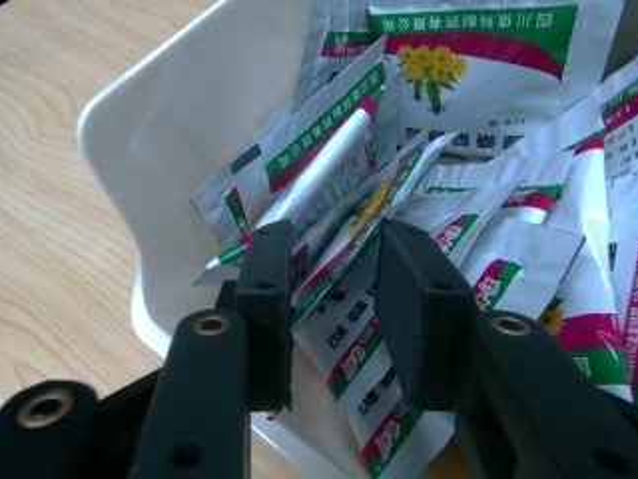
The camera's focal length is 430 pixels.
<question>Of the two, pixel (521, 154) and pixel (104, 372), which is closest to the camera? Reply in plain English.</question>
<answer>Closer: pixel (521, 154)</answer>
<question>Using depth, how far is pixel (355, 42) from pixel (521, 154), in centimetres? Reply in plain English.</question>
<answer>It's about 6.2 cm.</answer>
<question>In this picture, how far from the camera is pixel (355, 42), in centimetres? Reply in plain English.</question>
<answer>Pixel (355, 42) sits about 14.1 cm away.</answer>
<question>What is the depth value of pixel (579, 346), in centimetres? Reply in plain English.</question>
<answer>8.8 cm from the camera.</answer>
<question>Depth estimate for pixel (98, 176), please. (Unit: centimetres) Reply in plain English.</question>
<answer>Its depth is about 10.1 cm.</answer>
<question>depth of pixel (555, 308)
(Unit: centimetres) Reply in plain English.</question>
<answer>It's 9.3 cm away.</answer>
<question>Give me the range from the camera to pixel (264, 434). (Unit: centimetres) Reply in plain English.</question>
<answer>10.4 cm or so.</answer>
